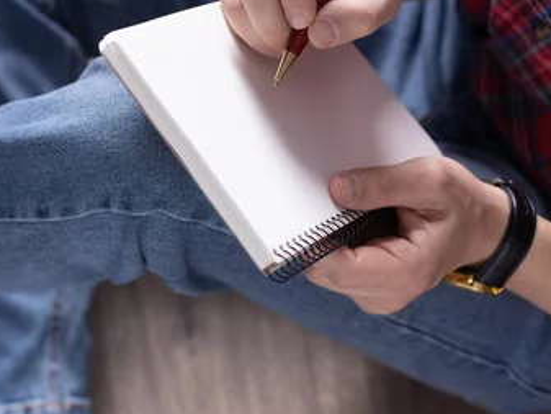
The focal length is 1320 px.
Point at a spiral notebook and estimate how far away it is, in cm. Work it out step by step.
Location: (267, 131)
Opposite edges: (113, 33), (391, 216)
Size in the image = sqrt((391 - 113)^2 + (216 - 33)^2) = 333 px
True size: about 17.2 cm
Distance = focal length * true size / size in the image = 1320 * 17.2 / 333 = 68.2 cm
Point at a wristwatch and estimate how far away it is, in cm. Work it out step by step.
Location: (506, 247)
Opposite edges: (478, 292), (528, 197)
Size in the image = sqrt((528 - 478)^2 + (292 - 197)^2) = 107 px
True size: about 6.0 cm
Distance = focal length * true size / size in the image = 1320 * 6.0 / 107 = 74.0 cm
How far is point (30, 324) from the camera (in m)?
0.980
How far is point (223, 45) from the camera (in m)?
0.698
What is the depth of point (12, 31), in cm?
94.7
